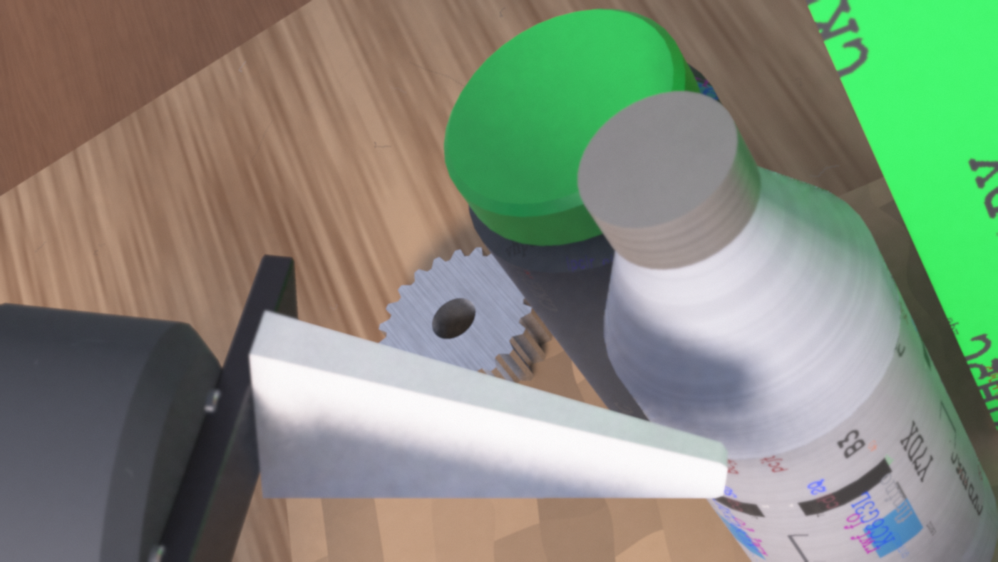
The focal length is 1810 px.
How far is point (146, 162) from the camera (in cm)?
62.1
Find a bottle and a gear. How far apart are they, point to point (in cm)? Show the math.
Bottle: pixel (778, 346), depth ≈ 32.7 cm
Gear: pixel (472, 309), depth ≈ 50.5 cm
Offset in the image plane ≈ 5.8 cm
Depth offset = 50.5 − 32.7 = 17.8 cm
Total distance = √(offset in the image plane² + depth offset²) = √(5.8² + 17.8²) = 18.7 cm
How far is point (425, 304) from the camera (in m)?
0.506
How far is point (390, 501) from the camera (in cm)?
49.1
